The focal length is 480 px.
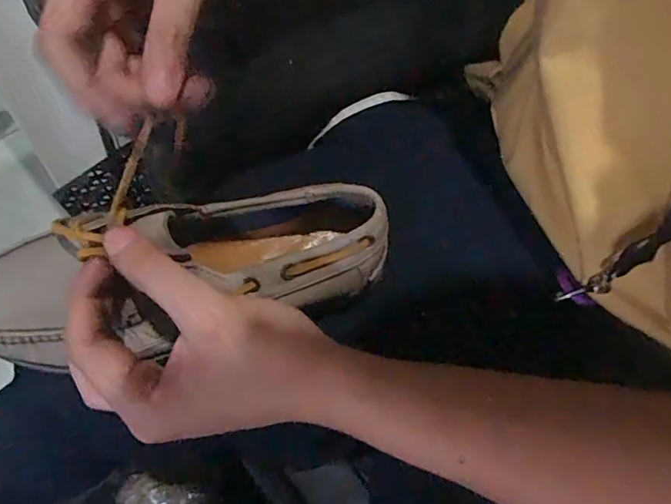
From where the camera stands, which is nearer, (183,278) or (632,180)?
(183,278)

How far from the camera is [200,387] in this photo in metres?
0.225

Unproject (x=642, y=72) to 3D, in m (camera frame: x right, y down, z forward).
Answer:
(0.149, -0.087, 0.242)

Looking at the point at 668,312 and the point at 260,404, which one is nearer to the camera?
the point at 260,404

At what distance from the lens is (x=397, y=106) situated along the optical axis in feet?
1.403

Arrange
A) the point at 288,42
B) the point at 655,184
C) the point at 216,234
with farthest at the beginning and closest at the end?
the point at 288,42, the point at 216,234, the point at 655,184

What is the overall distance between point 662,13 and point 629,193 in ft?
0.291

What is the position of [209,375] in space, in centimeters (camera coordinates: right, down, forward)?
(-6.0, 5.8, 22.6)

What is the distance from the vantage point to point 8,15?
0.484 meters

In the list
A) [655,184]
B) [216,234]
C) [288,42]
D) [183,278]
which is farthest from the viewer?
[288,42]

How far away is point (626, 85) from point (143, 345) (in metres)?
0.294

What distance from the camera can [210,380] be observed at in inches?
8.91

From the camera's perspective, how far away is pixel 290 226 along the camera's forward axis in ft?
1.039

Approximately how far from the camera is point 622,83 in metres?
0.250

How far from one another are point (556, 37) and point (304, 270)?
0.181 m

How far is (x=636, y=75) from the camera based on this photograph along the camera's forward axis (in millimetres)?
244

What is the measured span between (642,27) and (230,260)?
9.92 inches

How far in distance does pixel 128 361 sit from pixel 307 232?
0.137 m

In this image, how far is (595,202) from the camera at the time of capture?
0.939ft

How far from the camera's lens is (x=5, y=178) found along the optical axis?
95.4cm

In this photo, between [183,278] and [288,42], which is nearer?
[183,278]

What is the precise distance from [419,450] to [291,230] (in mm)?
152

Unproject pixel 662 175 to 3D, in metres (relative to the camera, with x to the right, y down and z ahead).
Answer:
(0.166, -0.039, 0.254)
